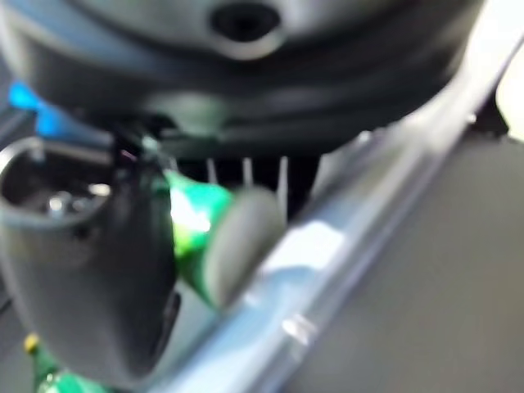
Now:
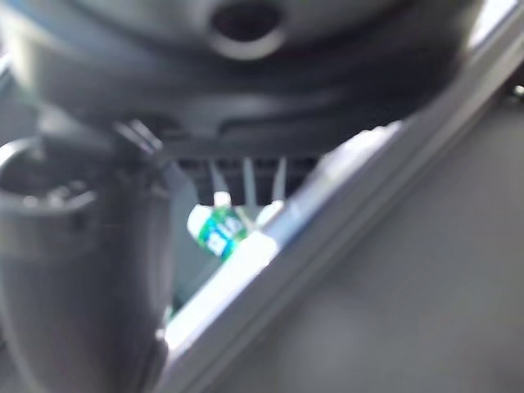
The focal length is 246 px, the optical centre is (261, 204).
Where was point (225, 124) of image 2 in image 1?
on the gripper
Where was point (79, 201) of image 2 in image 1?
moved
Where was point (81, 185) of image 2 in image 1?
moved
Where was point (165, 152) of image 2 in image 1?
on the gripper
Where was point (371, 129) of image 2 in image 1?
on the gripper
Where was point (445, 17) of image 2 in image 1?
on the gripper
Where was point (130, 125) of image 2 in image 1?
on the gripper
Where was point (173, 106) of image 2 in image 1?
on the gripper
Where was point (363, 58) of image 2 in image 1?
on the gripper
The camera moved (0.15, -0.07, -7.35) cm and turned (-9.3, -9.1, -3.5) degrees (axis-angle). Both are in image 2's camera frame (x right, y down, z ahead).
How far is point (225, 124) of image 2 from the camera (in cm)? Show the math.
Same point in image 1: it moves with the camera, so can't triangulate
Estimated depth ≈ 5.6 cm
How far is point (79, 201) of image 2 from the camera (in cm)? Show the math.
Same point in image 1: it moved, so can't triangulate
Estimated depth ≈ 5.3 cm
